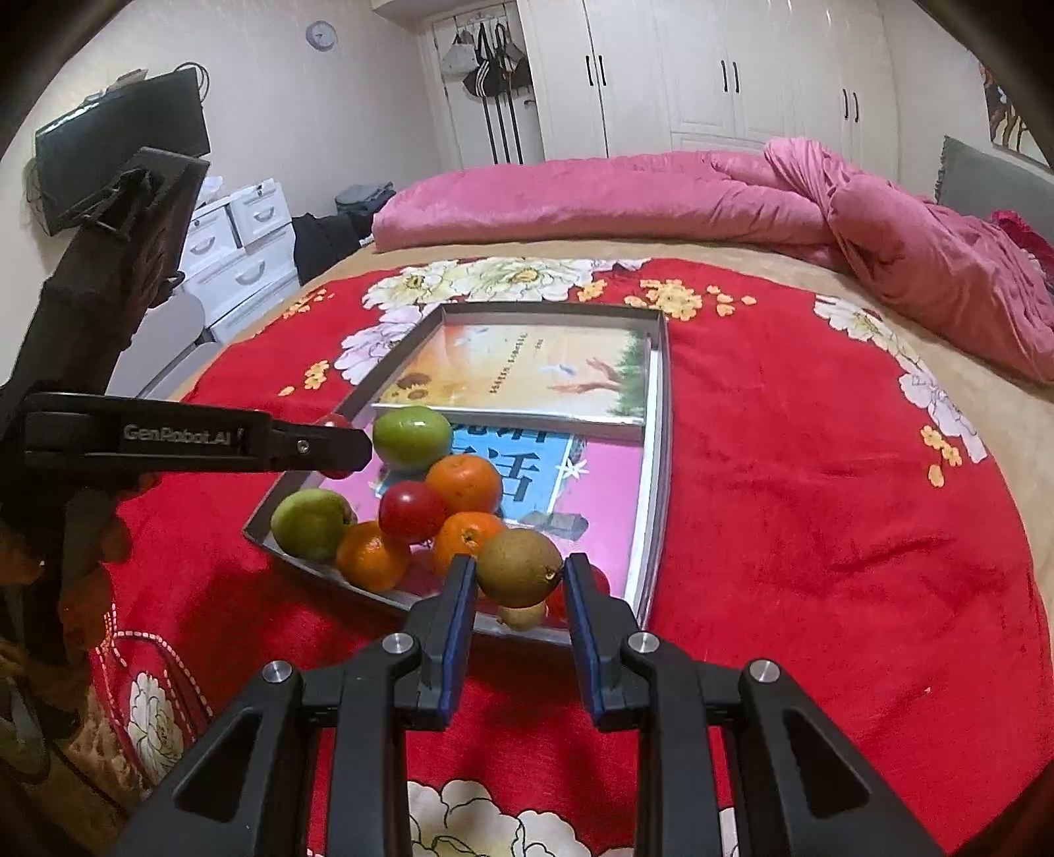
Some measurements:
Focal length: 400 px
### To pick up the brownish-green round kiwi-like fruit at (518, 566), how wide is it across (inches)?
1.0 in

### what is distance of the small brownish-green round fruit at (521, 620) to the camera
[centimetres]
16.3 cm

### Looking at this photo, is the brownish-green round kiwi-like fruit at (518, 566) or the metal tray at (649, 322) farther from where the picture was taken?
The metal tray

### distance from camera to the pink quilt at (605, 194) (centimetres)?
60.1 cm

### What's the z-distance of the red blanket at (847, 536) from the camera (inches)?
6.9 in

